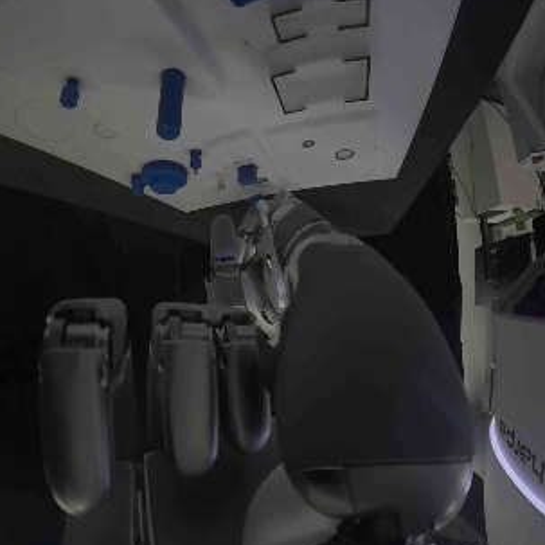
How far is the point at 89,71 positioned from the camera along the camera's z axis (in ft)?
0.368

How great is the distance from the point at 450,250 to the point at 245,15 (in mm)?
1769

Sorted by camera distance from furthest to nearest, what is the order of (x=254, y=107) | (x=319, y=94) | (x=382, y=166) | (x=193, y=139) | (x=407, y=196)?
(x=407, y=196) > (x=382, y=166) > (x=193, y=139) > (x=254, y=107) > (x=319, y=94)

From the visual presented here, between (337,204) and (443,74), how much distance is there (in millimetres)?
330

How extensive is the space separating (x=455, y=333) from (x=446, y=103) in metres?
1.621

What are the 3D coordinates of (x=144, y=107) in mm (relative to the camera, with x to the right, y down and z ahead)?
(-106, -112, 169)

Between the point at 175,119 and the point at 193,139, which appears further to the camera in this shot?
the point at 193,139

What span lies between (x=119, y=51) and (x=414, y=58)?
0.203 m

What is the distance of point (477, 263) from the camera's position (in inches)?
57.34

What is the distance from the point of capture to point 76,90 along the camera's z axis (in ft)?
0.376

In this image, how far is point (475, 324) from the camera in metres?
1.987

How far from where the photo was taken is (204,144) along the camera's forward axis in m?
0.249

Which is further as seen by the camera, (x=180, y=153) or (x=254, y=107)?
(x=180, y=153)

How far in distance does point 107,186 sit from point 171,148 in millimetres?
150

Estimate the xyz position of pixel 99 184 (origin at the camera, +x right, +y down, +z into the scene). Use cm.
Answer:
(-25.5, -10.7, 29.7)

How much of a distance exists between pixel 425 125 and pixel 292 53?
0.179m

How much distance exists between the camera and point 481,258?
4.615 ft

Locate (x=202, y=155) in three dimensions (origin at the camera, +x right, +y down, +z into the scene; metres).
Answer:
(-0.083, -0.112, 0.269)

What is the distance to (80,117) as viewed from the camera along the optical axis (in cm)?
16.2

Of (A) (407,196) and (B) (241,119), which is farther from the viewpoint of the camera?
(A) (407,196)

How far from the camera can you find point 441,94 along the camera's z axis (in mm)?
171

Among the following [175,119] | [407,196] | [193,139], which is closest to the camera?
[175,119]

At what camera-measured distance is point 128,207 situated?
1.336 feet
